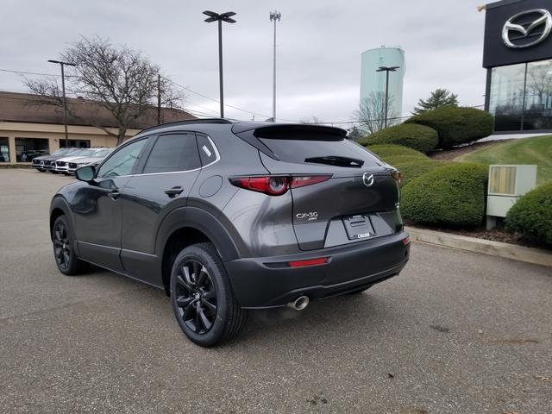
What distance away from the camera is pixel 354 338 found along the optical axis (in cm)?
322

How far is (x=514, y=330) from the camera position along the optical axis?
3371 millimetres

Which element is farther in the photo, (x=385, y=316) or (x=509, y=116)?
(x=509, y=116)

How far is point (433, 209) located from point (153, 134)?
4.55 m

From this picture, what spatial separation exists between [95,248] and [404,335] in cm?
306

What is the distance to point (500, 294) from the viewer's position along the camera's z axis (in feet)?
13.9

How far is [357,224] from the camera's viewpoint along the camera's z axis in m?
3.03

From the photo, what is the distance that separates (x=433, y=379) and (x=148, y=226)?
94.8 inches

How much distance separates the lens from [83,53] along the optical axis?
3350cm

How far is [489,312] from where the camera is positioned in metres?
3.76

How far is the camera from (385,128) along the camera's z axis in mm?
15328

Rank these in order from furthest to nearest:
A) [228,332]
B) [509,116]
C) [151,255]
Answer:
[509,116]
[151,255]
[228,332]

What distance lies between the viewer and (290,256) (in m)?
2.65

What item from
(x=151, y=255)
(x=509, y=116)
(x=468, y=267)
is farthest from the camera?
(x=509, y=116)

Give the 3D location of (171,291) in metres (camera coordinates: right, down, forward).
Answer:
(-0.84, 0.67, 3.31)

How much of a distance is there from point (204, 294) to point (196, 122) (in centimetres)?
149

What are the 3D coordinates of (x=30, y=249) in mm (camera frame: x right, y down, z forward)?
(-3699, 644, 6246)

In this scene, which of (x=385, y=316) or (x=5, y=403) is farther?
(x=385, y=316)

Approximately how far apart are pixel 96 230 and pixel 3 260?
234 cm

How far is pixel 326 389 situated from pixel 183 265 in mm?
1368

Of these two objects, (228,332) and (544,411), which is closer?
(544,411)

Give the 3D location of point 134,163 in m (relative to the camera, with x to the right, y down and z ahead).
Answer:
(-1.33, -0.41, 3.92)

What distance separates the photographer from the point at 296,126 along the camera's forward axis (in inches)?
124
